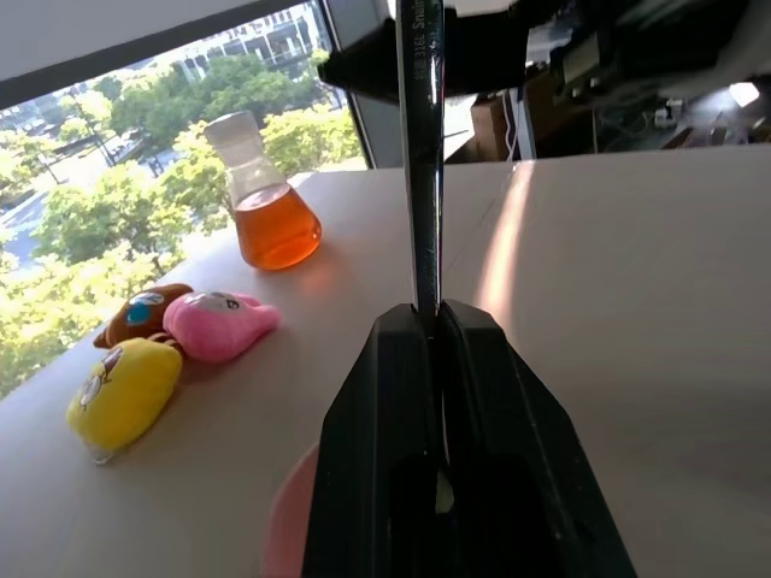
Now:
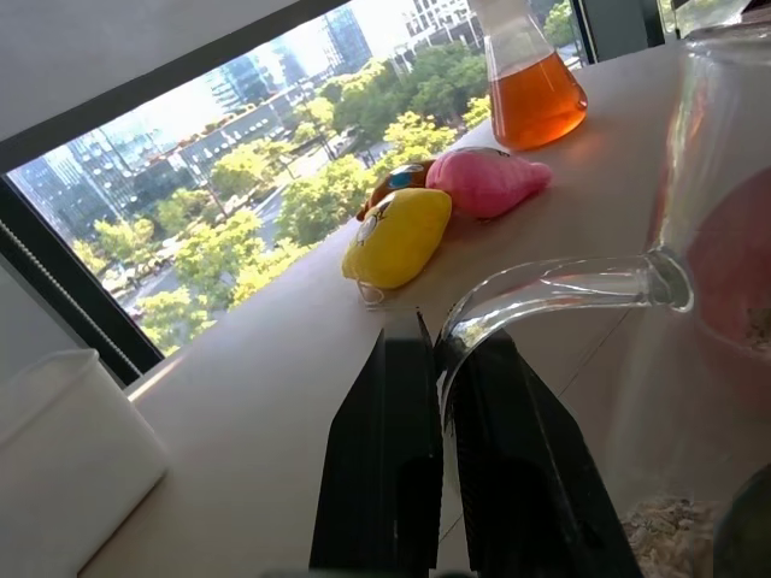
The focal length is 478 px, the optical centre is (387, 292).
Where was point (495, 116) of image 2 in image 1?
[240, 238]
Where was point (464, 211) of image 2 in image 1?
[196, 360]
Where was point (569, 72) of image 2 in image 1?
[305, 207]
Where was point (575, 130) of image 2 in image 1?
[310, 257]
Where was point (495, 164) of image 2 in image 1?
[223, 319]
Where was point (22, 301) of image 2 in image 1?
out of view
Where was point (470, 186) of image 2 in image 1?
[198, 342]
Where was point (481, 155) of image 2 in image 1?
[208, 312]
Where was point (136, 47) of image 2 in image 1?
out of view
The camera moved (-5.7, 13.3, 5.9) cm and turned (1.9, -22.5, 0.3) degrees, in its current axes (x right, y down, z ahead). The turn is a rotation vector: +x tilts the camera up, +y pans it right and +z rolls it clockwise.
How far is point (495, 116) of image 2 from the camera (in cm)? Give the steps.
Same point in image 1: (240, 238)
Lens distortion: small
Without the rotation = (240, 238) rotated by (-1.9, 22.5, -0.3) degrees = (432, 256)
Disparity in y = 256 − 116 = 140 px
Pixels from centre = 256 − 292 = -36 px
Depth = (focal length × move down − pixels from centre × move ahead) ÷ disparity = (478 × 13.3 − (-36) × 5.9) ÷ 140 = (6357.4 − (-212.4)) ÷ 140 = 6569.8 ÷ 140 = 46.9 cm
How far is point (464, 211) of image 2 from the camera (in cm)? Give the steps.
Same point in image 1: (196, 360)
Lens distortion: small
Without the rotation = (196, 360) rotated by (-1.9, 22.5, -0.3) degrees = (393, 371)
Disparity in y = 371 − 211 = 160 px
Pixels from centre = 371 − 292 = 79 px
Depth = (focal length × move down − pixels from centre × move ahead) ÷ disparity = (478 × 13.3 − 79 × 5.9) ÷ 160 = (6357.4 − 466.1) ÷ 160 = 5891.3 ÷ 160 = 36.8 cm
